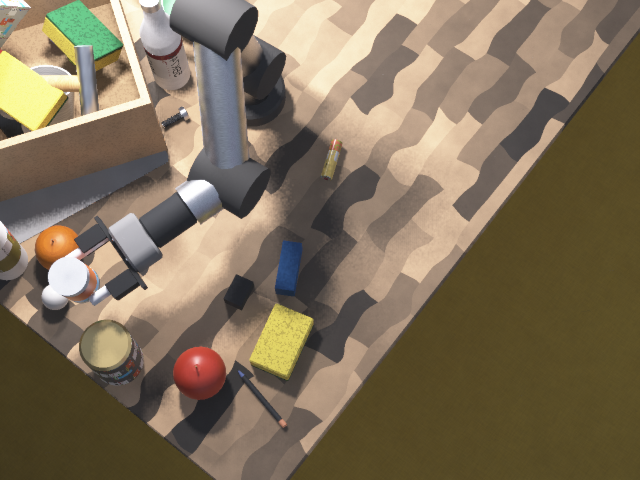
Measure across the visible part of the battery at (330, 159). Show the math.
True size ≈ 6.6 cm
Endpoints: (325, 179), (337, 140)
Size in pixels = √((337 - 325)² + (179 - 140)²) = 41 px
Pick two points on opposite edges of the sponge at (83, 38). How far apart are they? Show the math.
True size ≈ 11.5 cm
Endpoints: (55, 10), (108, 63)
Size in pixels = √((108 - 55)² + (63 - 10)²) = 75 px
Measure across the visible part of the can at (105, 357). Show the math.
True size ≈ 7.1 cm
Endpoints: (93, 371), (129, 334)
Size in pixels = √((129 - 93)² + (371 - 334)²) = 52 px
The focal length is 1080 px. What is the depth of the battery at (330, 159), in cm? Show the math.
Distance = focal length · true size / size in pixels = 1080 · 6.6 / 41 = 173.9 cm
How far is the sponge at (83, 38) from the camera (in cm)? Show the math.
Distance = focal length · true size / size in pixels = 1080 · 11.5 / 75 = 165.6 cm
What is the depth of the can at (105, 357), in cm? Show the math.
Distance = focal length · true size / size in pixels = 1080 · 7.1 / 52 = 147.5 cm
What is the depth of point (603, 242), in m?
2.50
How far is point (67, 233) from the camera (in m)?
1.62
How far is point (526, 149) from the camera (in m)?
1.72
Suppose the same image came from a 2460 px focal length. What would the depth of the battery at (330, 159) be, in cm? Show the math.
Distance = focal length · true size / size in pixels = 2460 · 6.6 / 41 = 396.0 cm
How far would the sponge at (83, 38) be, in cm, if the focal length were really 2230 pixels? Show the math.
Distance = focal length · true size / size in pixels = 2230 · 11.5 / 75 = 341.9 cm
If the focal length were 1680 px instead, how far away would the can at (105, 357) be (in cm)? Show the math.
Distance = focal length · true size / size in pixels = 1680 · 7.1 / 52 = 229.4 cm
